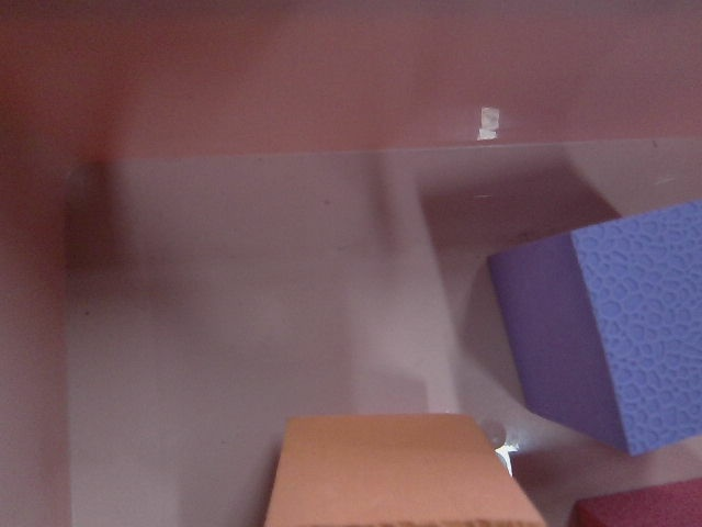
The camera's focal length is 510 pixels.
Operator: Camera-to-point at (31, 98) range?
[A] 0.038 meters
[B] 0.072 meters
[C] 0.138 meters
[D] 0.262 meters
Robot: [C] 0.138 meters
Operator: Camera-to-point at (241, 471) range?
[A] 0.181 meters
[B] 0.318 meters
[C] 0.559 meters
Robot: [A] 0.181 meters
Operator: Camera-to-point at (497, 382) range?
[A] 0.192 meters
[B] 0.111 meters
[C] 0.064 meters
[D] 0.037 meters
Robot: [A] 0.192 meters
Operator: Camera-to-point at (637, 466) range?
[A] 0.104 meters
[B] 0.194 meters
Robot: [B] 0.194 meters
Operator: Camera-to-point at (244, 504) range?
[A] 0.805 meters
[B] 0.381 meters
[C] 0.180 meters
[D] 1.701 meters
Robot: [C] 0.180 meters
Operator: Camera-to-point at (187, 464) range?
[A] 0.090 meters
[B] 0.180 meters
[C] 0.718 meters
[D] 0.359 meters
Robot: [B] 0.180 meters
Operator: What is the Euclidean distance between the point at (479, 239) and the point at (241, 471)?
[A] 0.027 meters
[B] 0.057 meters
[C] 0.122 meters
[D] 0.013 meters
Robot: [C] 0.122 meters
